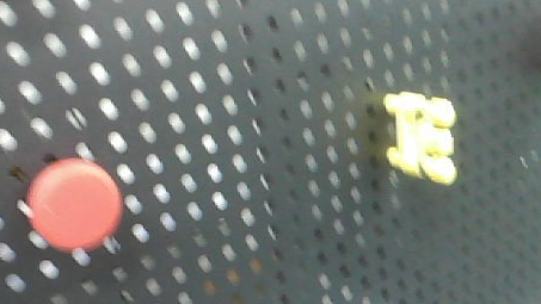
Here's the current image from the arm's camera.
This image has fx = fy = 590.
Question: For a two-finger grasp, how wide is the red button near (75, 198)? [mm] A rough figure will do.
Answer: 41

Question: Camera-to-red button near (75, 198) range? [mm] A rough figure will do.
Answer: 251

